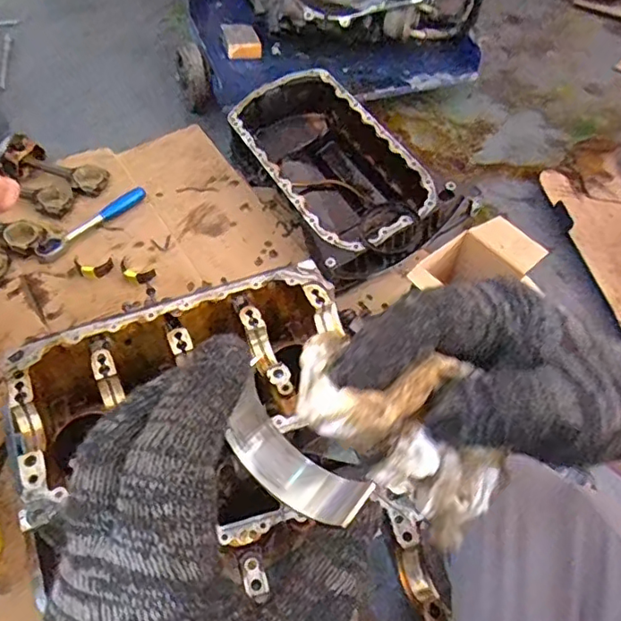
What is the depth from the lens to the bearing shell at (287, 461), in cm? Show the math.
Opposite edges: (233, 409), (355, 516)
Real size across the line of sight ≈ 6.1 cm
Size in the image = √((355 − 233)² + (516 − 409)²) = 162 px
Focal length ≈ 570 px
Depth = focal length × real size ÷ size in the image = 570 × 6.1 ÷ 162 = 21.5 cm
